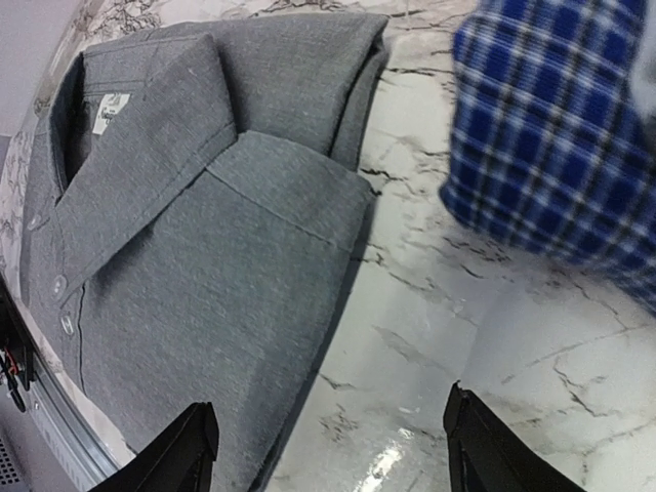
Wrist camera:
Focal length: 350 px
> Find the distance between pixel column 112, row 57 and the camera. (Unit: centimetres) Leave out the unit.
16
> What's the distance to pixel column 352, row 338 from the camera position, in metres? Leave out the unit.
0.12
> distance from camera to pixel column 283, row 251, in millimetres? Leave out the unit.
111
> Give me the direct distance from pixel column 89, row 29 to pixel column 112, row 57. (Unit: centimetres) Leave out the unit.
18
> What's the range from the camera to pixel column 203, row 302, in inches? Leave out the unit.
5
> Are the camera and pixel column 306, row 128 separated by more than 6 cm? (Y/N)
Y
